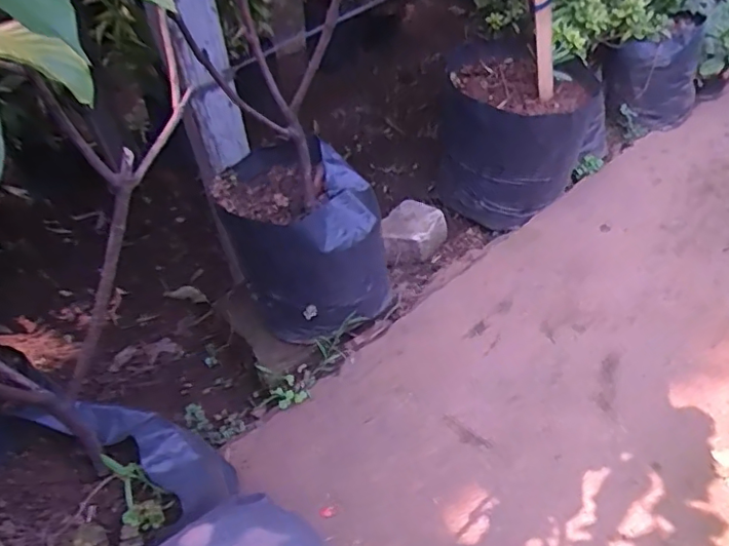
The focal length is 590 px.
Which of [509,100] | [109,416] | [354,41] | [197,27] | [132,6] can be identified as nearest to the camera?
[109,416]

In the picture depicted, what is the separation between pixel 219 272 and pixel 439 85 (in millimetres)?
740

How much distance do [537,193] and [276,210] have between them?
47.6 cm

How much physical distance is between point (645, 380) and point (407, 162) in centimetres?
70.1

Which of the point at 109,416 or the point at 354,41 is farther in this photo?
the point at 354,41

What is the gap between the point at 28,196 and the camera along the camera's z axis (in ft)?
4.32

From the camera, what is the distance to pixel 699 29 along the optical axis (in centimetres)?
112.3

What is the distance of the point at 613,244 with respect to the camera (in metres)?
1.01

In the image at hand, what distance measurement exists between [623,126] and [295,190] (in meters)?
0.75

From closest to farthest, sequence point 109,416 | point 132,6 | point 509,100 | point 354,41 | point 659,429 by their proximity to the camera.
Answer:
point 109,416 < point 659,429 < point 509,100 < point 132,6 < point 354,41

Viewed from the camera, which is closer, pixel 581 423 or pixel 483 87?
pixel 581 423

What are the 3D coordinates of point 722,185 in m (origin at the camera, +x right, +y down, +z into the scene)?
(0.661, -0.162, 1.096)

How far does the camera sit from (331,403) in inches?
32.76

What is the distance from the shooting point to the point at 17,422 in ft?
1.93

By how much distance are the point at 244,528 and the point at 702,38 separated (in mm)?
1224

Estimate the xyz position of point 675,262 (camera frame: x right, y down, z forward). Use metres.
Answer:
(0.510, -0.018, 0.974)

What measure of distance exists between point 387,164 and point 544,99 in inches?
16.97

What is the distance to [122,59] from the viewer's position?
1203mm

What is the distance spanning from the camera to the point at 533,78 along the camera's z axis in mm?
1007

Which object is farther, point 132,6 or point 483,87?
point 132,6

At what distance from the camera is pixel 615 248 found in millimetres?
1001

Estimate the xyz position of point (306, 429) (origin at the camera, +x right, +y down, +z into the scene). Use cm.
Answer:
(-7.9, 21.4, 81.1)

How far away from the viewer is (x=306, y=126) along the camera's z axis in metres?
1.40
